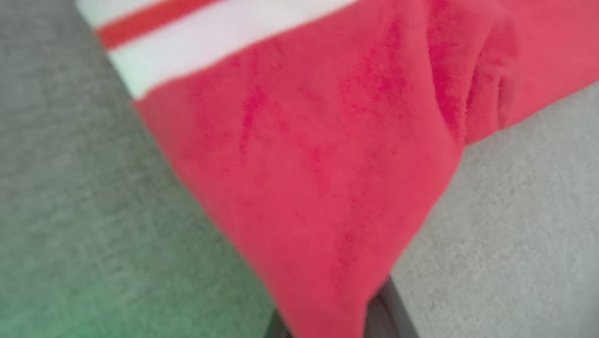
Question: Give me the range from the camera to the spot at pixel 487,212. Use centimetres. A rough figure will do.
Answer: roughly 14 centimetres

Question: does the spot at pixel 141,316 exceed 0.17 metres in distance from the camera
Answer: no

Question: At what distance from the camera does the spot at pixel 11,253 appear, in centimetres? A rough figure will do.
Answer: roughly 8 centimetres

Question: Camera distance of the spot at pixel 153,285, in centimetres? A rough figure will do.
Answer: roughly 9 centimetres

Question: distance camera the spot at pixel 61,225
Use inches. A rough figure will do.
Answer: roughly 3 inches

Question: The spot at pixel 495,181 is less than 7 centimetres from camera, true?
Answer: no

